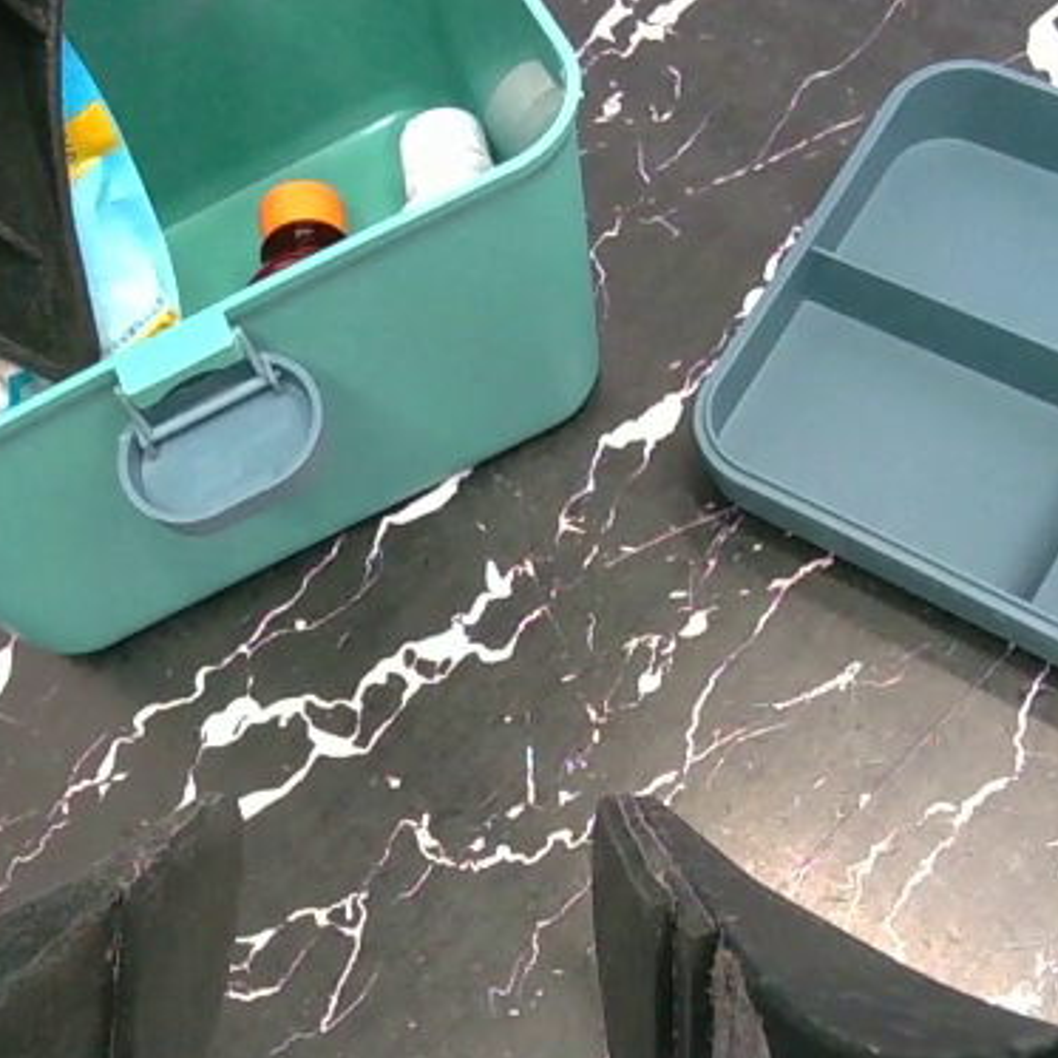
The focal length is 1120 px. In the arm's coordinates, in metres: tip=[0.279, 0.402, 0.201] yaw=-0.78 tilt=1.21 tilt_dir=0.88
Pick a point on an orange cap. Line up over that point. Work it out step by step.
Orange cap: pixel (293, 202)
Spot straight below the gripper: (572, 941)
Error right in the image ≈ -0.075 m
Error up in the image ≈ 0.225 m
Image right, in the arm's axes = (cos(yaw), sin(yaw)) = (cos(-0.78), sin(-0.78)) = (0.711, -0.703)
Image up, in the arm's axes = (-sin(yaw), cos(yaw)) = (0.703, 0.711)
Move = error right * image right + error up * image up = -0.075 * (0.711, -0.703) + 0.225 * (0.703, 0.711) = (0.105, 0.213) m
Target = tip + move = (0.279, 0.402) + (0.105, 0.213) = (0.384, 0.615) m
Distance to move = sqrt(0.105^2 + 0.213^2) = 0.237 m
Lined up before moving (within 0.02 m)? 0.237 >= 0.02, so no
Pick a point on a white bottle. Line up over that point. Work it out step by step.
White bottle: pixel (446, 151)
Spot straight below the gripper: (572, 941)
Error right in the image ≈ -0.026 m
Error up in the image ≈ 0.236 m
Image right, in the arm's axes = (cos(yaw), sin(yaw)) = (cos(-0.78), sin(-0.78)) = (0.711, -0.703)
Image up, in the arm's axes = (-sin(yaw), cos(yaw)) = (0.703, 0.711)
Move = error right * image right + error up * image up = -0.026 * (0.711, -0.703) + 0.236 * (0.703, 0.711) = (0.147, 0.186) m
Target = tip + move = (0.279, 0.402) + (0.147, 0.186) = (0.426, 0.588) m
Distance to move = sqrt(0.147^2 + 0.186^2) = 0.237 m
Lined up before moving (within 0.02 m)? 0.237 >= 0.02, so no
